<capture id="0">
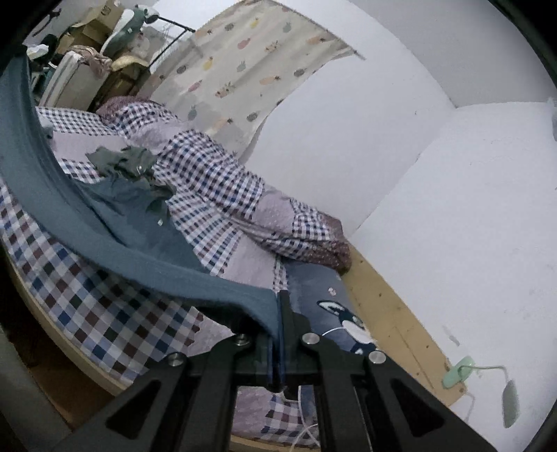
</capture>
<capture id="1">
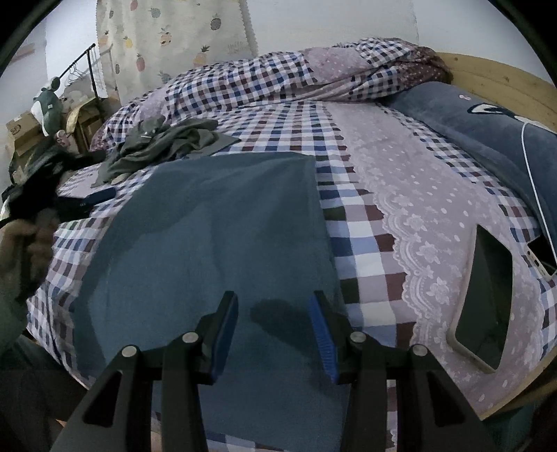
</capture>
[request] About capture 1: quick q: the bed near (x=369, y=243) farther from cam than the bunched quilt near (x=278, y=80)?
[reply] No.
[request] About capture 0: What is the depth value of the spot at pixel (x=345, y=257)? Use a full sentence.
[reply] The camera sees the spot at pixel (x=345, y=257) at a depth of 129 cm.
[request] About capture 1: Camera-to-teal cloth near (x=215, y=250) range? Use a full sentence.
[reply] The depth of the teal cloth near (x=215, y=250) is 18 cm.
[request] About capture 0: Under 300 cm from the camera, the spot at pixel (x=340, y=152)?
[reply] Yes.
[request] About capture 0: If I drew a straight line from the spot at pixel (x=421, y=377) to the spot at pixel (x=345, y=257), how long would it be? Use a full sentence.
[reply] The distance from the spot at pixel (x=421, y=377) to the spot at pixel (x=345, y=257) is 87 cm.
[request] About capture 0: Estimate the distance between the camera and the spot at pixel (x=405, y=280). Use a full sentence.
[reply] The depth of the spot at pixel (x=405, y=280) is 97 cm.
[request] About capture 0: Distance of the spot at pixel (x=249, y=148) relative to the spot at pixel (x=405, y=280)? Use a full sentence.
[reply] The Euclidean distance from the spot at pixel (x=405, y=280) to the spot at pixel (x=249, y=148) measures 134 cm.
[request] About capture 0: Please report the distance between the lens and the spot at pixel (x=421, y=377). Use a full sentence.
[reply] The range from the camera to the spot at pixel (x=421, y=377) is 51 cm.
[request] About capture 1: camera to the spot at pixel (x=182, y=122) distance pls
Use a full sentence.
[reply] The distance between the lens and the spot at pixel (x=182, y=122) is 46 cm.
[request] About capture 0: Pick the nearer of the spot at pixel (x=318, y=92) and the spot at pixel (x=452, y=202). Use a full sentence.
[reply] When the spot at pixel (x=318, y=92) and the spot at pixel (x=452, y=202) are compared by distance to the camera, the closer is the spot at pixel (x=452, y=202).
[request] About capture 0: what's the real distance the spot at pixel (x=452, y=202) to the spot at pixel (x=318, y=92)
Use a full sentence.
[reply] The direct distance between the spot at pixel (x=452, y=202) and the spot at pixel (x=318, y=92) works out to 123 cm.
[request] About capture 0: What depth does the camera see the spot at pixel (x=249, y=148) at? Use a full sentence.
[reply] The photo places the spot at pixel (x=249, y=148) at a depth of 146 cm.
